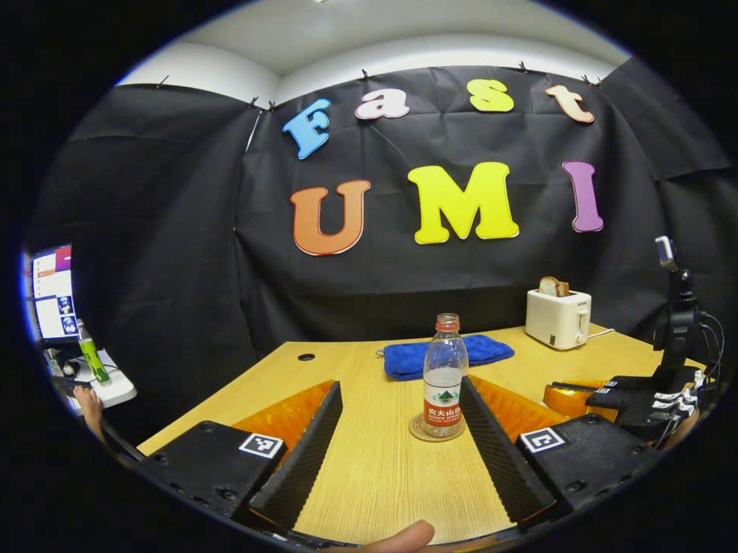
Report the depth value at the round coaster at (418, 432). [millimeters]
From the viewpoint of this photo, the round coaster at (418, 432) is 289 mm away.
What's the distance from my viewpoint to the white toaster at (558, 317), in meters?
The white toaster at (558, 317) is at a depth of 0.460 m.
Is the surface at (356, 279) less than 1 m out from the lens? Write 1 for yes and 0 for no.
1
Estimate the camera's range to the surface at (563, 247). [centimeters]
Along the camera's viewing axis, the surface at (563, 247) is 59.4 cm out.
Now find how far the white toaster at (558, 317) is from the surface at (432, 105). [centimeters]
Straight-line distance, the surface at (432, 105) to the white toaster at (558, 317): 93.1 cm.
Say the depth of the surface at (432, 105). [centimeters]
The surface at (432, 105) appears at a camera distance of 69.2 cm.
